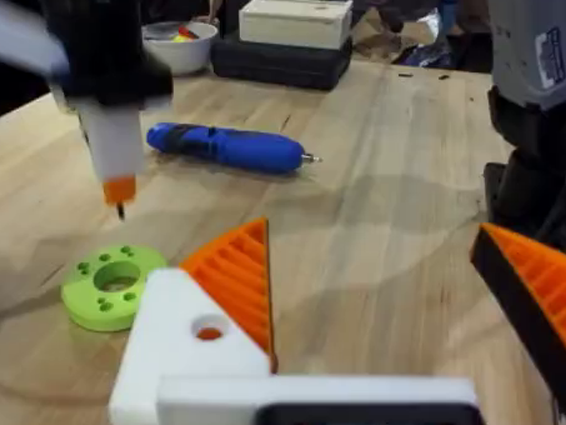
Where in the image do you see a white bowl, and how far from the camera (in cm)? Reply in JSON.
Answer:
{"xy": [180, 39], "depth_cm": 86.2}

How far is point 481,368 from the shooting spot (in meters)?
0.341

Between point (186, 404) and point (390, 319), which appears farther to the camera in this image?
point (390, 319)

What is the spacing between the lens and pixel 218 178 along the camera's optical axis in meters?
0.550

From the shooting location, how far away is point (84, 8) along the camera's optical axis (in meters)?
0.251

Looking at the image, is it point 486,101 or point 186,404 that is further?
point 486,101

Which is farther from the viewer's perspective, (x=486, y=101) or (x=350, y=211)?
(x=486, y=101)

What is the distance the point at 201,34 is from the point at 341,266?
0.642 metres

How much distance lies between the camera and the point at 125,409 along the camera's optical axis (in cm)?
11.0

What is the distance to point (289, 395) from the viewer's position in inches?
3.93

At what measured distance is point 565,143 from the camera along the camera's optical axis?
0.389m

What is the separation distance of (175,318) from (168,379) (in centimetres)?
2.9

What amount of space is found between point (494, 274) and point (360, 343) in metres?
0.170

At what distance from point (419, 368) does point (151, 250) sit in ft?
0.791

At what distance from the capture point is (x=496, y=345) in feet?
1.179

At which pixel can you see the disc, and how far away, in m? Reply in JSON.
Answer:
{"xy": [115, 286], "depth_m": 0.390}

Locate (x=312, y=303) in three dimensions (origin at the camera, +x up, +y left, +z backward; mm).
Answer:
(-77, -25, -388)

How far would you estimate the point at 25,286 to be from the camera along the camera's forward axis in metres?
0.392

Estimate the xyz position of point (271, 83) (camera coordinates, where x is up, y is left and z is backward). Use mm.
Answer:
(234, 21, -822)
